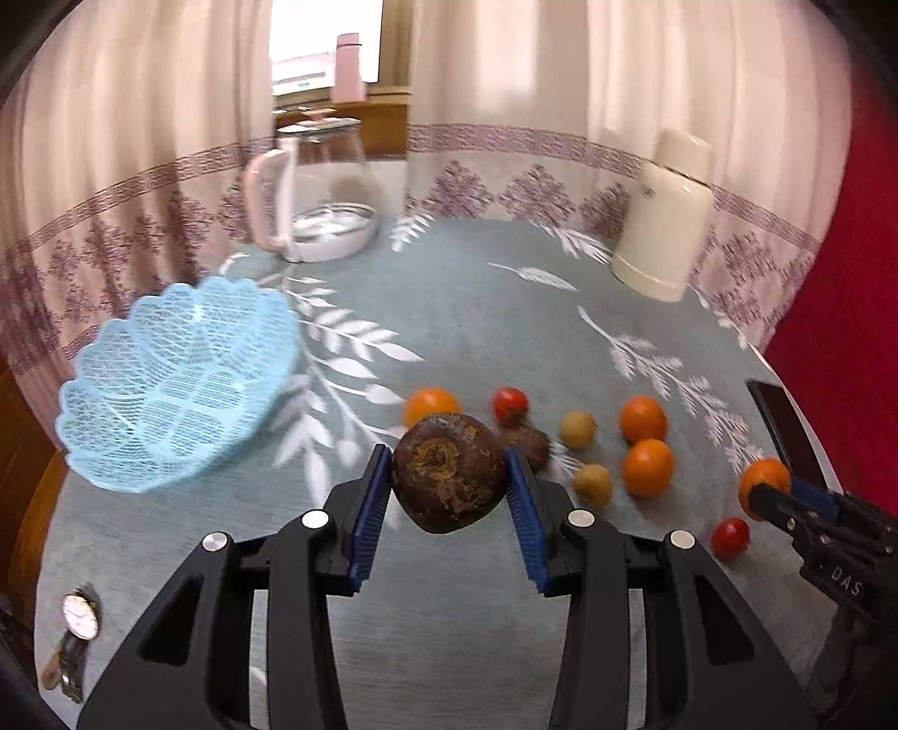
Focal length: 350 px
Does moving the dark fruit at x=449, y=472 to where the basket at x=174, y=382 is mean moving it farther from the camera or closer to the camera? Answer: farther
Seen from the wrist camera, is moving the basket at x=174, y=382 toward the dark fruit at x=449, y=472 a move to the right or to the left? Answer: right
Can you tell me if the dark fruit at x=449, y=472 is too wide for a gripper that opens to 0.02 m? Reply YES or NO. Answer: YES
